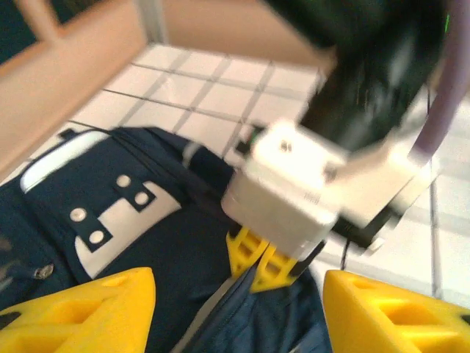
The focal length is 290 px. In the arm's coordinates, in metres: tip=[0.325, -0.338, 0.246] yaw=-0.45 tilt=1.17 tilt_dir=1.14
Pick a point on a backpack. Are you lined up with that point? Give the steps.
Backpack: pixel (121, 198)
Where the gripper would land if it went straight down: below the picture
Error right in the picture ≈ -0.134 m
Error up in the picture ≈ 0.157 m
Picture right, in the arm's axes = (cos(yaw), sin(yaw)) = (cos(-0.45), sin(-0.45)) = (0.900, -0.435)
Picture up, in the arm's axes = (-sin(yaw), cos(yaw)) = (0.435, 0.900)
Move = error right × picture right + error up × picture up = -0.134 × (0.900, -0.435) + 0.157 × (0.435, 0.900) = (-0.052, 0.200) m
New position = tip + move = (0.325, -0.338) + (-0.052, 0.200) = (0.273, -0.138) m
Length of the move = √((-0.052)² + 0.200²) = 0.207 m
Lined up (within 0.02 m)? 0.207 ≥ 0.02, so no
